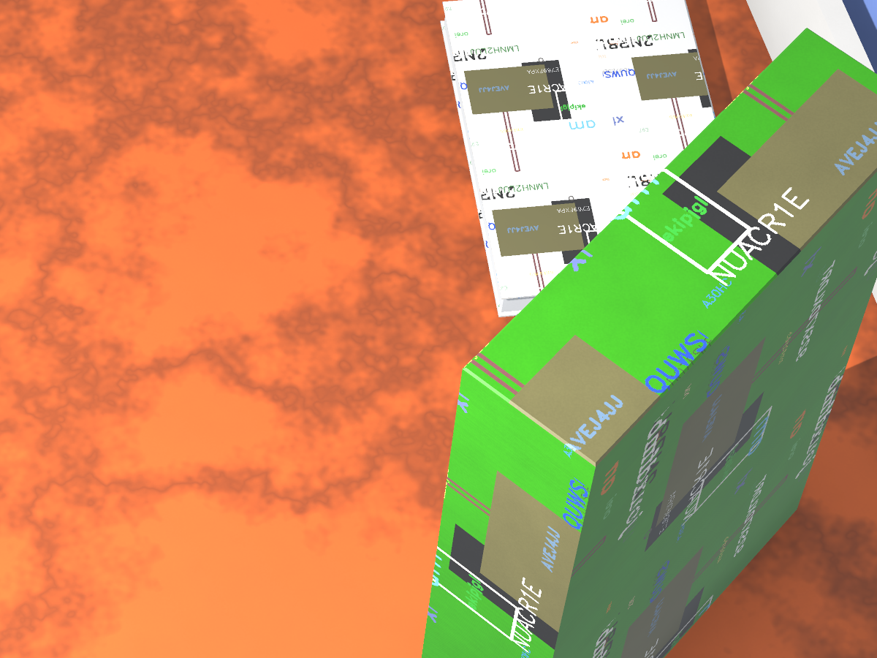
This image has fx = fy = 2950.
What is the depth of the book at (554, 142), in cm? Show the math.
Real size ≈ 11.9 cm
Edges: (467, 160), (713, 112)
Apparent size = √((713 − 467)² + (160 − 112)²) = 251 px
Distance = focal length × real size ÷ apparent size = 2950 × 11.9 ÷ 251 = 139.9 cm
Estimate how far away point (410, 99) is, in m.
1.398
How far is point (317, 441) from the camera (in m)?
1.292
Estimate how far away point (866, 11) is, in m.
1.368
